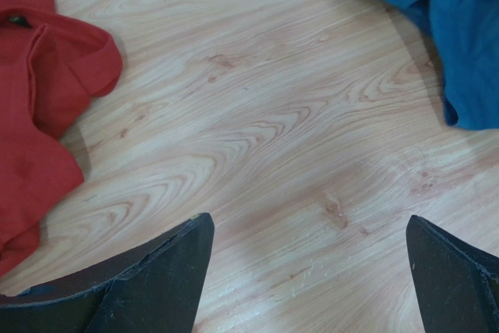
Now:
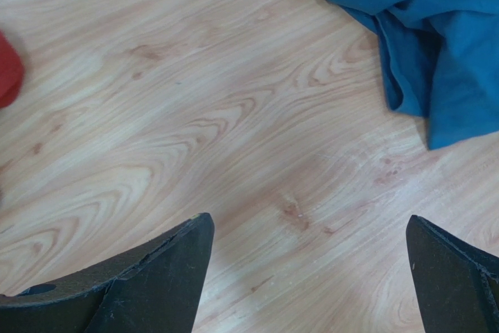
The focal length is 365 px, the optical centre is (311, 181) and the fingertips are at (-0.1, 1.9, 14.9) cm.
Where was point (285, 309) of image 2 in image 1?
[318, 298]
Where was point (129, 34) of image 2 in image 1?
[209, 44]
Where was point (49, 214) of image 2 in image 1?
[126, 190]
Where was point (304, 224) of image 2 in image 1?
[344, 223]
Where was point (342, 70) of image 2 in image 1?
[389, 89]
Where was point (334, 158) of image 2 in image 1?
[375, 166]
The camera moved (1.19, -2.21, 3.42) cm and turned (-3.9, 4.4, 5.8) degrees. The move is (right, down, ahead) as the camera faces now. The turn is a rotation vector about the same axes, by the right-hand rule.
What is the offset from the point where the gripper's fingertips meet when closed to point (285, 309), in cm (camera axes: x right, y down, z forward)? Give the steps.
In image 1: (318, 298)
Lens distortion: small
Corrected for the turn = (318, 298) rotated by (3.9, -4.4, -5.8) degrees = (300, 271)
Parallax in y = 271 − 309 = -38 px
Pixels from centre = 271 − 181 = 90 px
Depth = (focal length × move down − pixels from centre × move ahead) ÷ parallax = (365 × (-2.21) − 90 × 3.42) ÷ (-38) = (-806.65 − 307.8) ÷ (-38) = -1114.45 ÷ (-38) = 29.3 cm
Right of the camera = (x − centre x) × depth ÷ focal length = (285 − 311) × 29.3 ÷ 365 = -2.1 cm
Down from the camera = (y − centre y) × depth ÷ focal length = (309 − 181) × 29.3 ÷ 365 = 10.3 cm
From the fingertips = (right, down, depth) − fingertips = (-2.1, 10.3, 29.3) − (-0.1, 1.9, 14.9) = (-2.0, 8.4, 14.4) cm
Between the fingers? no
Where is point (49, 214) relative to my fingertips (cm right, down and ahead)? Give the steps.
In image 1: (126, 190)
Lens distortion: small
Corrected for the turn = (126, 190) rotated by (3.9, -4.4, -5.8) degrees = (90, 186)
Parallax in x = 90 − 49 = 41 px
Pixels from centre = 90 − 311 = -221 px
Depth = (focal length × move right − pixels from centre × move ahead) ÷ parallax = (365 × 1.19 − (-221) × 3.42) ÷ 41 = (434.35 − (-755.82)) ÷ 41 = 1190.17 ÷ 41 = 29.0 cm
Right of the camera ≈ -21.1 cm
Down from the camera ≈ 2.7 cm
From the fingertips = (right, down, depth) − fingertips = (-21.1, 2.7, 29.0) − (-0.1, 1.9, 14.9) = (-21.0, 0.8, 14.1) cm
Between the fingers? no
